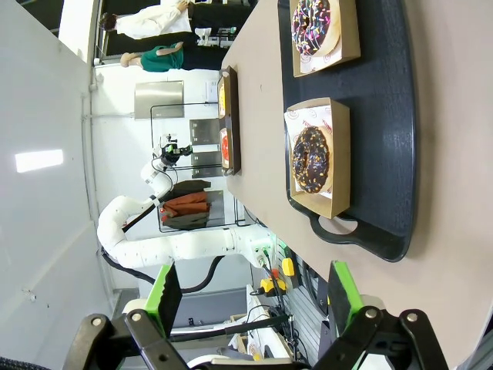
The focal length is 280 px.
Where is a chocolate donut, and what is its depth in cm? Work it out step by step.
Pixel: (312, 149)
Opposite edges: (312, 126), (312, 193)
Size in pixels = 193 - 126 = 67 px
Real size ≈ 9.1 cm
Distance from the camera = focal length · real size / size in pixels = 280 · 9.1 / 67 = 38.0 cm
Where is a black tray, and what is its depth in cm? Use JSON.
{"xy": [373, 84], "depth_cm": 26.8}
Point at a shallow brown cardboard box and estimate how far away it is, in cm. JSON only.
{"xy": [327, 207], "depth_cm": 34.6}
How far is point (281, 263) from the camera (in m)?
1.035
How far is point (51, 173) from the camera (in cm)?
278.4
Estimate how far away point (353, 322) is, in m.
0.083
